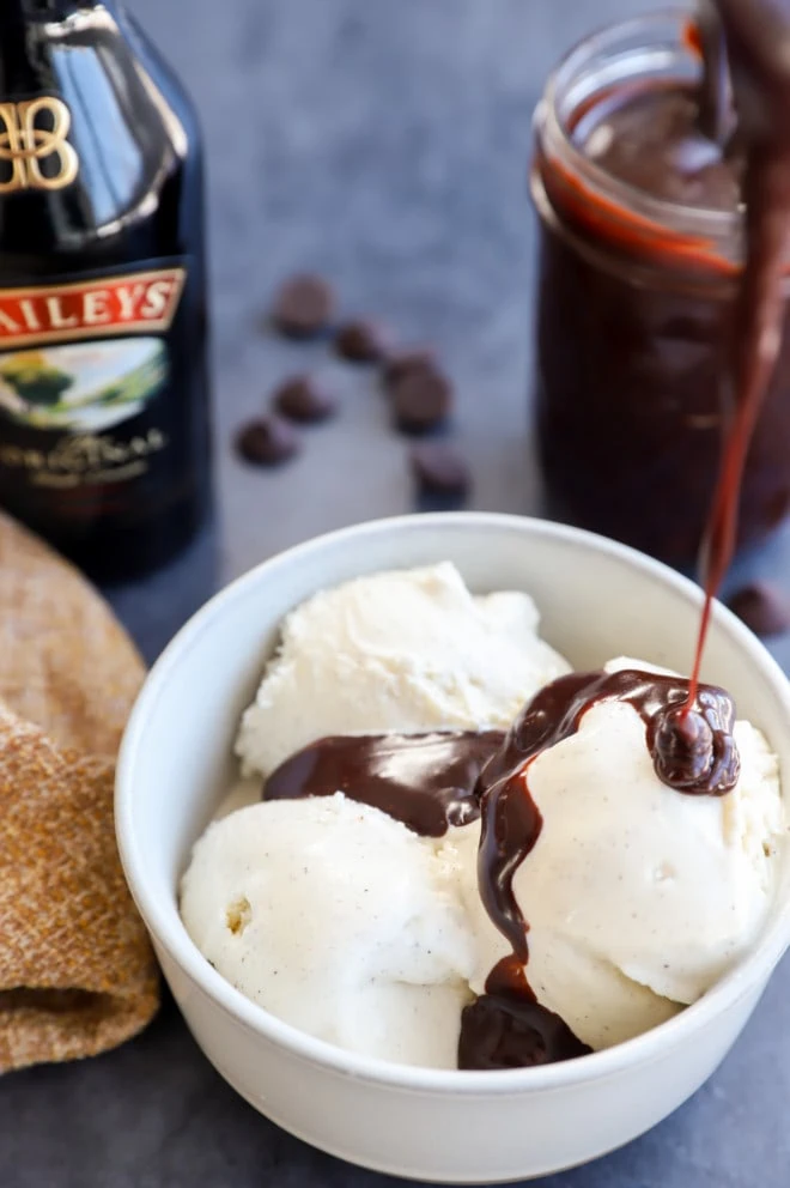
camera depth of the vanilla ice cream scoop seen at <396, 662>:
16.0 inches
